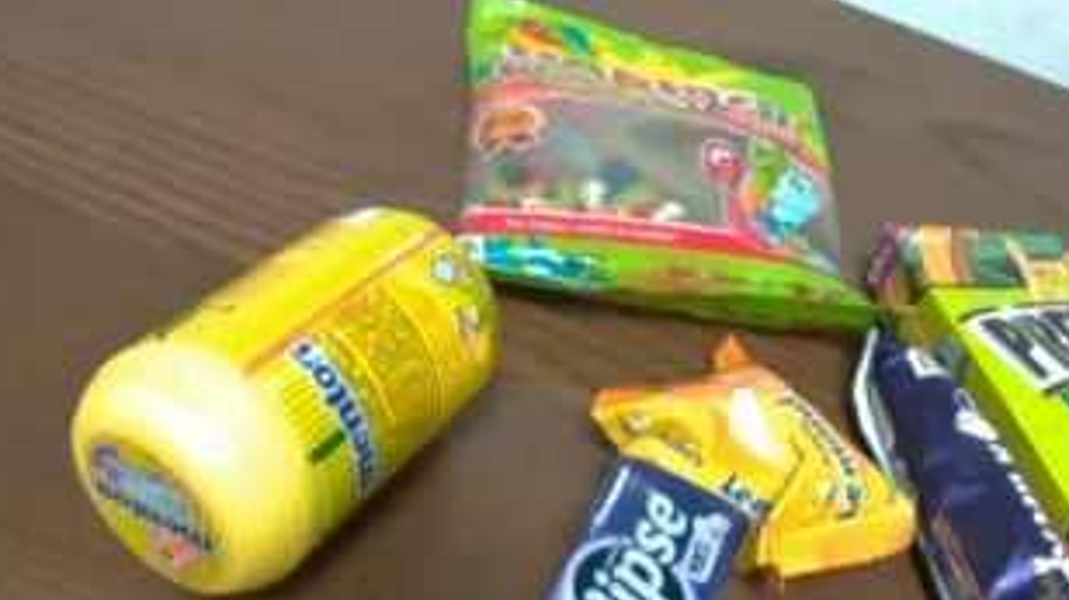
Q1. Estimate depth: the container located at column 258, row 417.
A. 22.2cm
B. 42.1cm
A1. A.

Q2. The container located at column 258, row 417 less wide than 3cm?
A. Yes
B. No
A2. B.

Q3. How long is the container located at column 258, row 417 in reality?
A. 39.7cm
B. 5.0cm
C. 19.9cm
D. 10.0cm
A3. D.

